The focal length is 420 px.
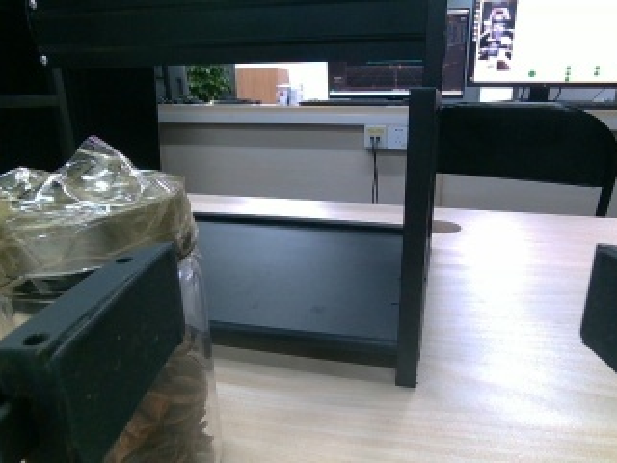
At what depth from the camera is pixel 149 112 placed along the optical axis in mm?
1549

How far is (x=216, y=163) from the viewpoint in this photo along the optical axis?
189.2 centimetres

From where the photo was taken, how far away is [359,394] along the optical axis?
238 mm

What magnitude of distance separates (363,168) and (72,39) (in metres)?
1.324

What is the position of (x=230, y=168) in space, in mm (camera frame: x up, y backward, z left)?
(274, -1880, 336)

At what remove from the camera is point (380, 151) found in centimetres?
165.8

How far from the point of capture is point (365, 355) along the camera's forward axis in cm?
27.4

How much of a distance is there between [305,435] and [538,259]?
324 millimetres

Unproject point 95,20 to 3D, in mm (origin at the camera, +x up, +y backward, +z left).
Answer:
(213, -442, 213)

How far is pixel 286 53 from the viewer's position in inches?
14.93

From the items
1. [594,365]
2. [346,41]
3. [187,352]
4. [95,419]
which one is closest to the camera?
[95,419]

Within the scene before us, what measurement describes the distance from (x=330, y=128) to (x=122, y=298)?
1.683 m

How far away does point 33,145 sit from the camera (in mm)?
1388

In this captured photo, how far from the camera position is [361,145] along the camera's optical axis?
5.495 ft

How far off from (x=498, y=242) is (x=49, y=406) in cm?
48.9

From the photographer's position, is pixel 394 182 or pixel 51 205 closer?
pixel 51 205

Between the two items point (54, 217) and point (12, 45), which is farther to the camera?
point (12, 45)

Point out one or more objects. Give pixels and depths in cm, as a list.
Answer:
- foil-wrapped jar [83,240]: 12.7 cm
